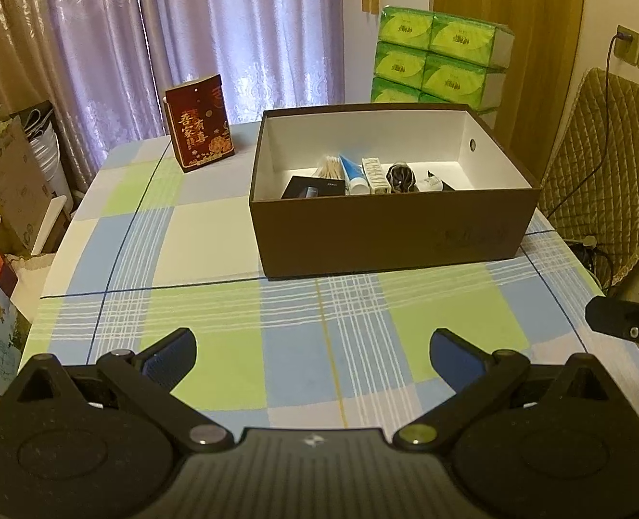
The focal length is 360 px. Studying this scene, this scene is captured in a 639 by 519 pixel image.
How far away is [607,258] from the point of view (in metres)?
0.720

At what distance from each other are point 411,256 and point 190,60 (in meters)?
1.356

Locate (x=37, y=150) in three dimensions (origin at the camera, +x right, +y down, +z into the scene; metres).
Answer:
(-1.139, -0.428, 1.065)

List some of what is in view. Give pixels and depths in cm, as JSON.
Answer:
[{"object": "brown box", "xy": [393, 230], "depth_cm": 39.0}, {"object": "checked cloth", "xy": [201, 245], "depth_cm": 48.8}]

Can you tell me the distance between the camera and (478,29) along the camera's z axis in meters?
0.487

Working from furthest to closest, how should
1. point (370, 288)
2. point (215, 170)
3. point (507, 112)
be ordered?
point (507, 112) → point (215, 170) → point (370, 288)

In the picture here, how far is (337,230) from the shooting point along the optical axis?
38.5cm

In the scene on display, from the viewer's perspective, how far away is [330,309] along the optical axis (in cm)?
41.0

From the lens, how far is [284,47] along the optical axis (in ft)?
4.296

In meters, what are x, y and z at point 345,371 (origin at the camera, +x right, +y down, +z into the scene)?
(0.026, 0.114, 0.353)

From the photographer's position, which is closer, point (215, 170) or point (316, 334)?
point (316, 334)

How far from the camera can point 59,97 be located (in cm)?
114.0

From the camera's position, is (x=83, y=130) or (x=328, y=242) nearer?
(x=328, y=242)

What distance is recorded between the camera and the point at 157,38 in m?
1.141

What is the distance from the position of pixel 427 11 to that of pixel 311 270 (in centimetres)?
54.4

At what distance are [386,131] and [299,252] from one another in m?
0.288

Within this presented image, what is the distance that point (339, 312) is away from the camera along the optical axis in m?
0.407

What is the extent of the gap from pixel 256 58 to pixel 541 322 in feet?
4.717
